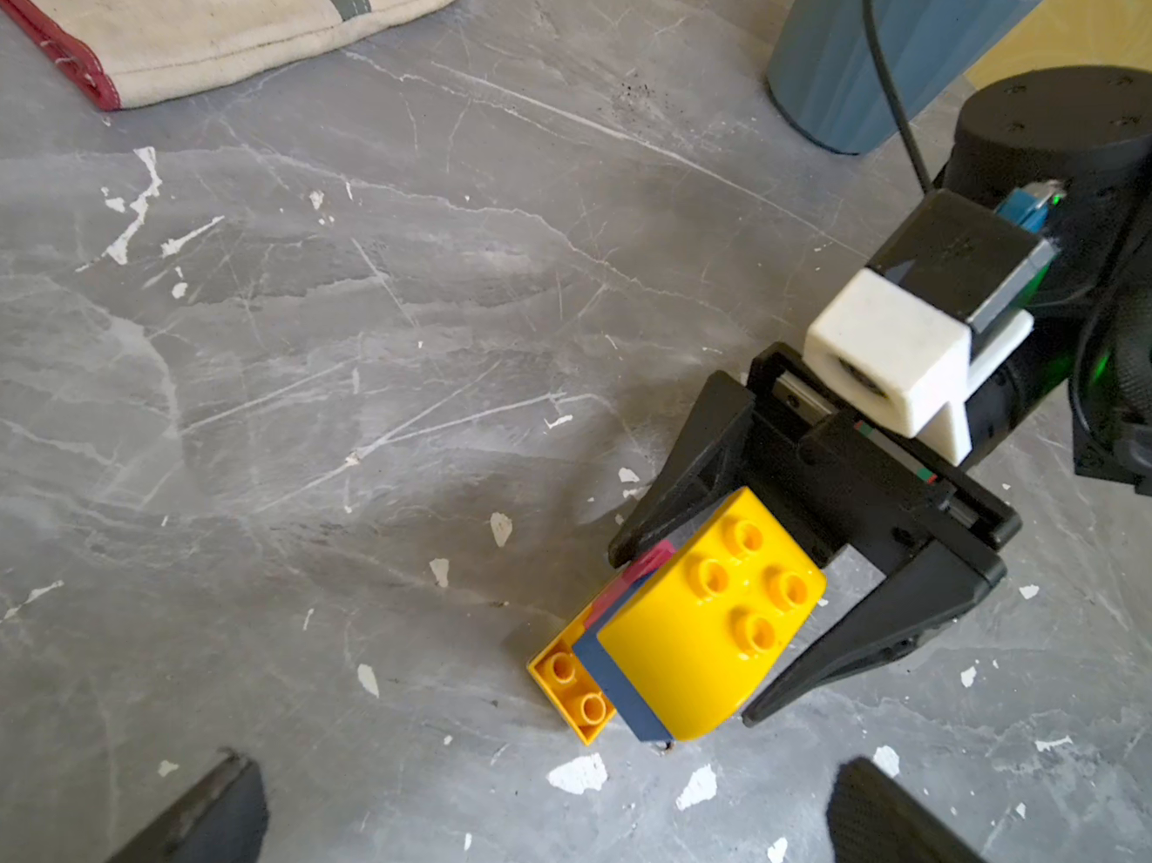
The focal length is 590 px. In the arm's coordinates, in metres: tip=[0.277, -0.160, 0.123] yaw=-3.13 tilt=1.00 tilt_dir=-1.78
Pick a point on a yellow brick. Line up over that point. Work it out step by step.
Yellow brick: pixel (693, 642)
Where the gripper would land: (423, 790)
Gap right in the image ≈ 0.053 m
Gap up in the image ≈ 0.031 m
Image right, in the arm's axes = (cos(yaw), sin(yaw)) = (cos(-3.13), sin(-3.13)) = (-1.000, -0.012)
Image up, in the arm's axes = (-sin(yaw), cos(yaw)) = (0.012, -1.000)
Move = gap right × image right + gap up × image up = 0.053 × (-1.000, -0.012) + 0.031 × (0.012, -1.000) = (-0.053, -0.032) m
New position = tip + move = (0.277, -0.160) + (-0.053, -0.032) = (0.224, -0.192) m
Length of the move = √((-0.053)² + (-0.032)²) = 0.062 m
Lined up before moving (within 0.02 m)? 0.062 ≥ 0.02, so no
